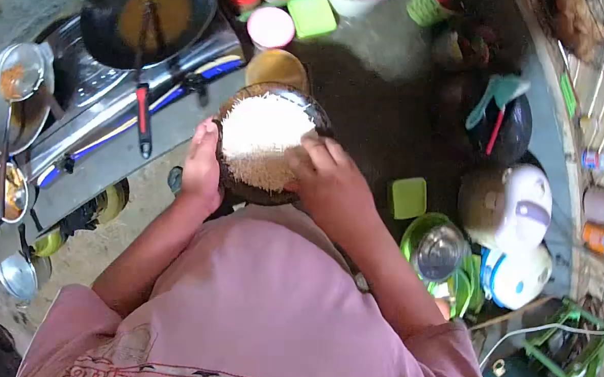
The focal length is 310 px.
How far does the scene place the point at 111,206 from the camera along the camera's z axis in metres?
1.26

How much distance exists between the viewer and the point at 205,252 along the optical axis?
0.38 m

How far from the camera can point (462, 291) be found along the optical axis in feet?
3.01

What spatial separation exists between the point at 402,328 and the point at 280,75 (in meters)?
0.60

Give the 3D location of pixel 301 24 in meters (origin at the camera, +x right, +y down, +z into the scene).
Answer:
(0.012, -0.432, 0.746)

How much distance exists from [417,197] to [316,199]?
0.53 m

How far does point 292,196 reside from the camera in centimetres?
48.7

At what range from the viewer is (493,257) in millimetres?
868

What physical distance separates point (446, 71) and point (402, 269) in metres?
0.71

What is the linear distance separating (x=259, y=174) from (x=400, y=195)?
1.646 feet

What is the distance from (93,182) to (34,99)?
0.31 metres

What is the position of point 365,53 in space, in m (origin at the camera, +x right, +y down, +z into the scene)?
(0.200, -0.403, 0.864)

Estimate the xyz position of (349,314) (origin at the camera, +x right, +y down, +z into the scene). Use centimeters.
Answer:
(5.4, 13.3, 31.3)

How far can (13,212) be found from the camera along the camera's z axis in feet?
2.32

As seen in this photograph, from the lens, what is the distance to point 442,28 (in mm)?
875

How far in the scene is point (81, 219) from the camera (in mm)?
1105

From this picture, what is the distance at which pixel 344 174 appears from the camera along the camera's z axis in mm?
420

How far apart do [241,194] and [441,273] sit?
0.71m
